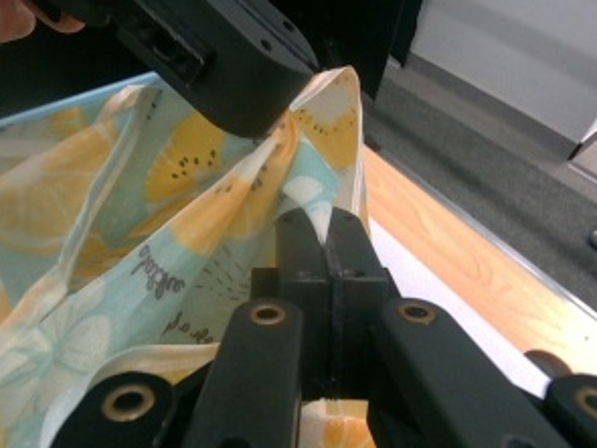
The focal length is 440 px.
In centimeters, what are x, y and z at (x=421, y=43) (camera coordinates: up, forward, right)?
(77.5, 190.5, 52.8)

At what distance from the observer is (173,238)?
0.111 metres

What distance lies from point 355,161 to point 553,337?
1.294 feet

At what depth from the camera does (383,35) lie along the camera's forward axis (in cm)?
168.5

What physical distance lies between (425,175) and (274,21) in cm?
150.7

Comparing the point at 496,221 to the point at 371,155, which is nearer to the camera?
the point at 371,155

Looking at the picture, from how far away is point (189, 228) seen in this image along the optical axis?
11.0 centimetres

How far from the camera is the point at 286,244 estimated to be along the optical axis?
0.094m

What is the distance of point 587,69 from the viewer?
1465mm

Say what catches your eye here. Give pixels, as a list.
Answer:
- cloth (100, 209)

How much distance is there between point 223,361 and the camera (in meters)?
0.060

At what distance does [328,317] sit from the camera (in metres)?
0.082

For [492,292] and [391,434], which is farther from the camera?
[492,292]

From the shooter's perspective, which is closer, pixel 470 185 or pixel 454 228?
pixel 454 228

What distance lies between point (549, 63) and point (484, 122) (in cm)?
29.4

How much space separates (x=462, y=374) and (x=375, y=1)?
5.839 feet

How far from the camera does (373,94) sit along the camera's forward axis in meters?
1.834

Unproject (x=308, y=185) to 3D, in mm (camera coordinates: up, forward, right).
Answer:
(10, 117, 3)
